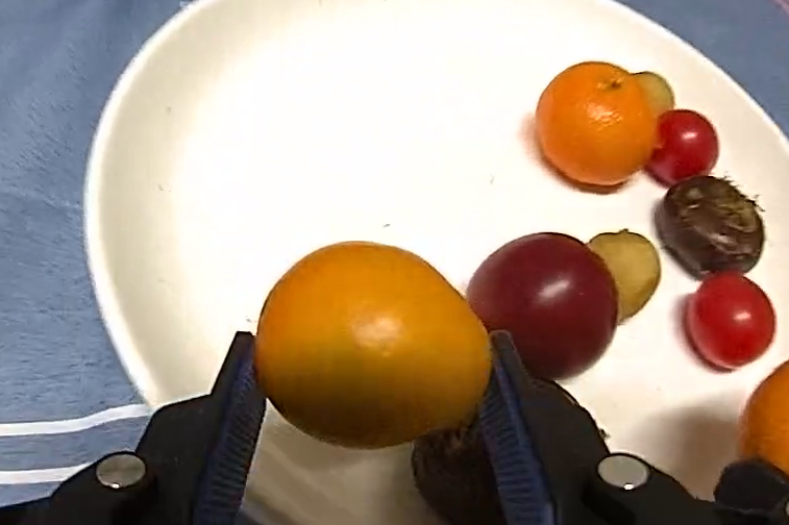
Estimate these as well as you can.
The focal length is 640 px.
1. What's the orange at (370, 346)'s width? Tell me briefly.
It measures about 39 mm.
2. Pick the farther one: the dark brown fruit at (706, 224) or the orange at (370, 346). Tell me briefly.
The dark brown fruit is deeper.
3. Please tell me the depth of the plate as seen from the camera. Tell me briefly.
It's 234 mm away.
